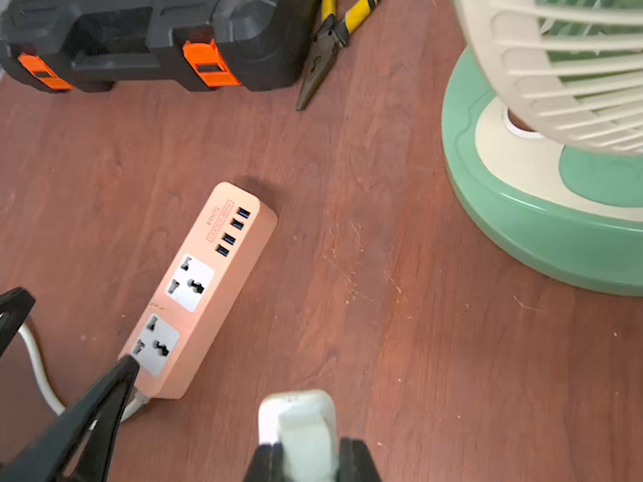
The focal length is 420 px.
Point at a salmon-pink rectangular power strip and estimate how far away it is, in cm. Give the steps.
Location: (228, 236)
Edges: (164, 275), (228, 312)
Size in pixels = sqrt((228 - 164)^2 + (312 - 275)^2) = 74 px
Physical size ≈ 5.8 cm
Depth = focal length * physical size / size in pixels = 420 * 5.8 / 74 = 32.9 cm
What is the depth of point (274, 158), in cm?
37.7
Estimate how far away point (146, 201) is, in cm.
41.5
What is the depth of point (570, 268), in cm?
24.2
